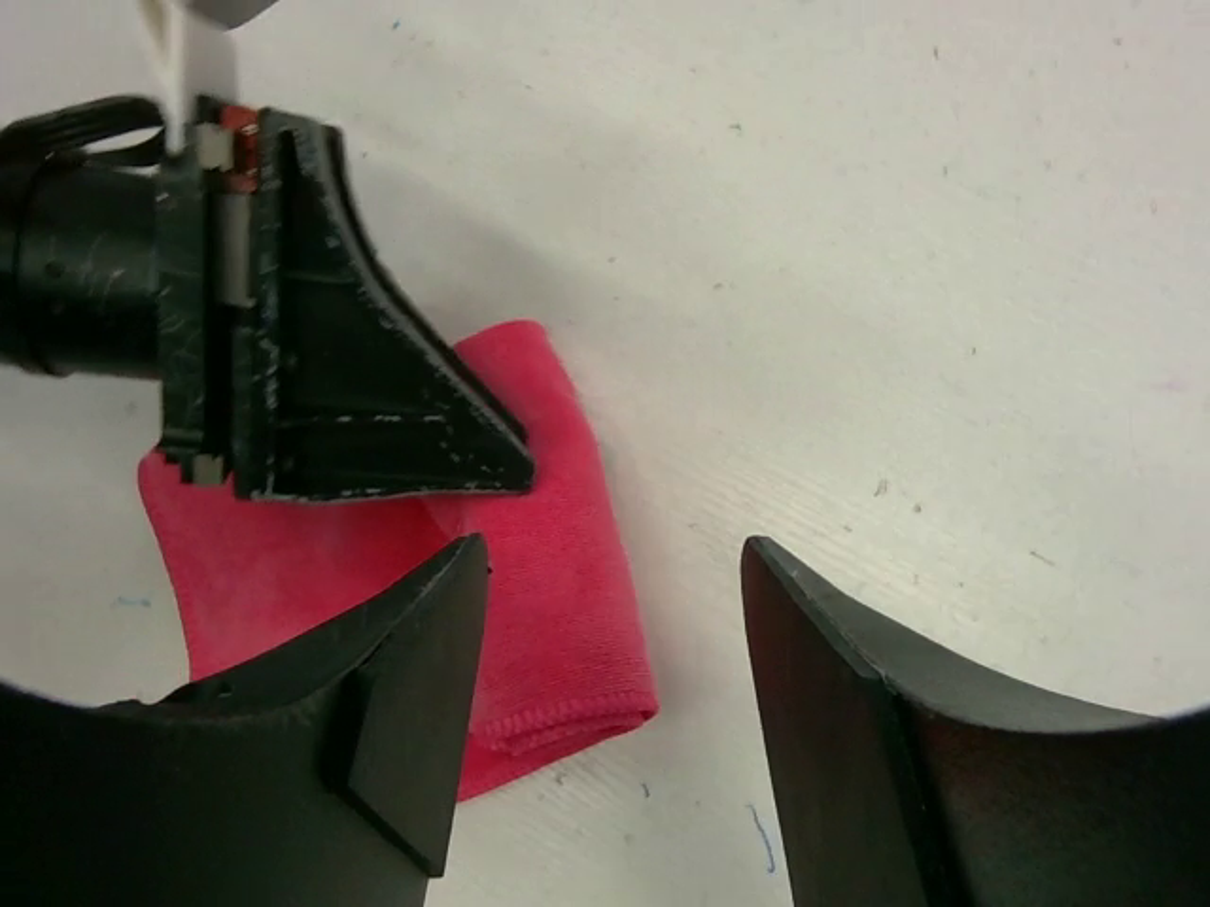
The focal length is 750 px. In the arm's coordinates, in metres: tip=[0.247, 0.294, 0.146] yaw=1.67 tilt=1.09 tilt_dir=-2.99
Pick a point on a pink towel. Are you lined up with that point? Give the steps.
Pink towel: at (261, 571)
Going straight down, the gripper lands at: (655, 587)
Error right in the picture ≈ -0.144 m
Error up in the picture ≈ 0.004 m
Picture right, in the arm's axes = (cos(yaw), sin(yaw)) = (cos(1.67), sin(1.67)) = (-0.099, 0.995)
Picture up, in the arm's axes = (-sin(yaw), cos(yaw)) = (-0.995, -0.099)
Move = error right × picture right + error up × picture up = -0.144 × (-0.099, 0.995) + 0.004 × (-0.995, -0.099) = (0.010, -0.144) m
Target = tip + move = (0.247, 0.294) + (0.010, -0.144) = (0.257, 0.150) m
Distance to move = √(0.010² + (-0.144)²) = 0.144 m
Lined up (within 0.02 m)? 0.144 ≥ 0.02, so no
